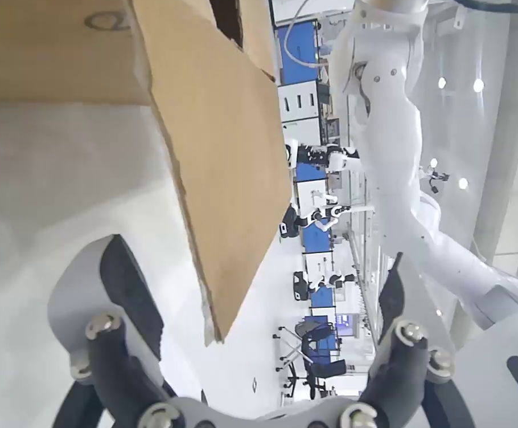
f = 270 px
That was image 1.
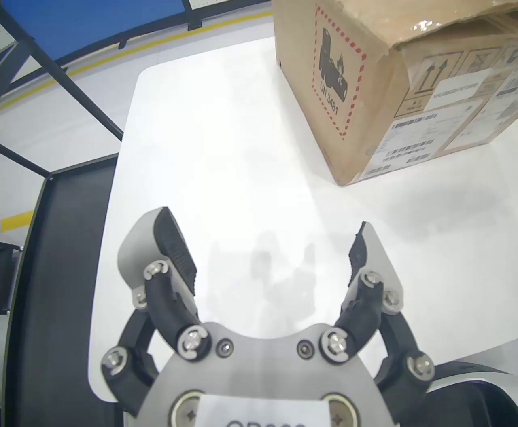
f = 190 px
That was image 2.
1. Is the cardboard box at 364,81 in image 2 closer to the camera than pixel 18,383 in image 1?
yes
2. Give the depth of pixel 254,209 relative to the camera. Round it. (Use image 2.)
26cm
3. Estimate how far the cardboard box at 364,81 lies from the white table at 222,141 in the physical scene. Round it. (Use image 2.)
22cm
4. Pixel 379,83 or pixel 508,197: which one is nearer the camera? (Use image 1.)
pixel 379,83
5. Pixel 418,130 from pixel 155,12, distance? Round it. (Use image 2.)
240cm
